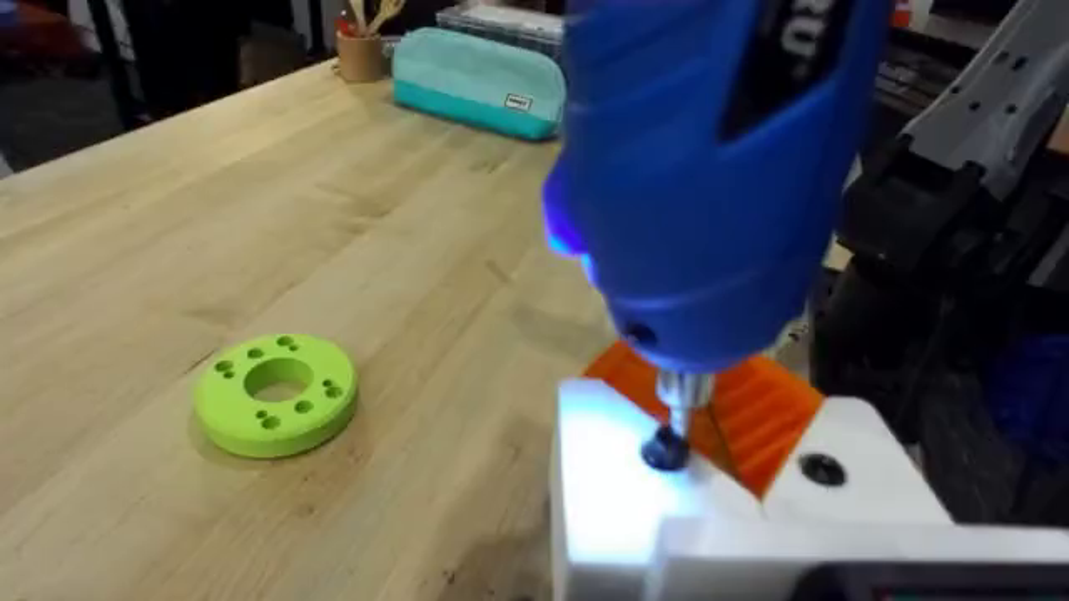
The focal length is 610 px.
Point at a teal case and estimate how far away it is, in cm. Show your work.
Location: (488, 84)
Edge pixels: (467, 122), (489, 40)
Size in pixels = √((489 - 467)² + (122 - 40)²) = 85 px
Actual size ≈ 9.4 cm
Distance from the camera = focal length × actual size / size in pixels = 610 × 9.4 / 85 = 67.5 cm
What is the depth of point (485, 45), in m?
0.687
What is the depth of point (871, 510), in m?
0.084
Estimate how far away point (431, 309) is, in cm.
43.2
